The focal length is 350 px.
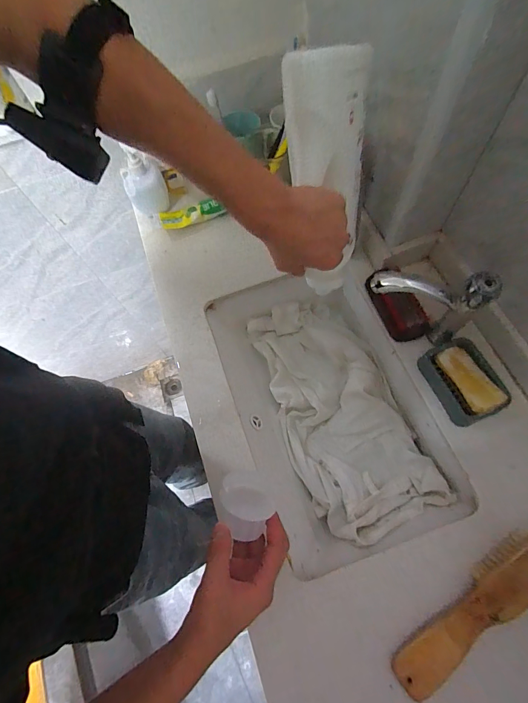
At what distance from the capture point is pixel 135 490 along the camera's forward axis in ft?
1.455

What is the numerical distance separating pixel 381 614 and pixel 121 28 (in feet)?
2.086

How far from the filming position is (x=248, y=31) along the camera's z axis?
60.9cm

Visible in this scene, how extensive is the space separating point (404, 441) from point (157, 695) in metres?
0.451

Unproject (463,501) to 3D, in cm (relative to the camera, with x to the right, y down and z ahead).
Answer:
(28.7, 21.6, 49.7)

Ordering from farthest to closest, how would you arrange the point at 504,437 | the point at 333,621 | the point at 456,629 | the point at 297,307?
the point at 297,307 > the point at 504,437 > the point at 333,621 > the point at 456,629

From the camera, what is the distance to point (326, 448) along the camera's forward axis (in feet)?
1.860

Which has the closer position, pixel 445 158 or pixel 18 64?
pixel 18 64

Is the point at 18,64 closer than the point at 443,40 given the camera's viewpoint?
Yes

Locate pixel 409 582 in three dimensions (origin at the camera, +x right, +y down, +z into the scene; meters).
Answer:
(0.182, 0.291, 0.434)

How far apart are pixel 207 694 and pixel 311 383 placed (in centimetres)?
105.6

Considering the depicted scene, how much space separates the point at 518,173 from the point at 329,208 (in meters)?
0.272

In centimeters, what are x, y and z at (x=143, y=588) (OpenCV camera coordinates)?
(-15.7, 31.0, 45.0)

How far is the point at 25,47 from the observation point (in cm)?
22.6

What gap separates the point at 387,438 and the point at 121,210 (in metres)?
0.726

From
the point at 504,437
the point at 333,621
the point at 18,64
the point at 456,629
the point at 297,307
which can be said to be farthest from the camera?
the point at 297,307

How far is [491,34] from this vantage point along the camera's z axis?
0.314 meters

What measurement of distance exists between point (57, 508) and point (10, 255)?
683 mm

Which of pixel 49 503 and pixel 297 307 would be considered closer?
pixel 49 503

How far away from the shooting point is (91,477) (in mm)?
379

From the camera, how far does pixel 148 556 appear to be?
0.454 m

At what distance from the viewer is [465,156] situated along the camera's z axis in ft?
1.412

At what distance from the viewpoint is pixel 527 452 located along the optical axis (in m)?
0.475
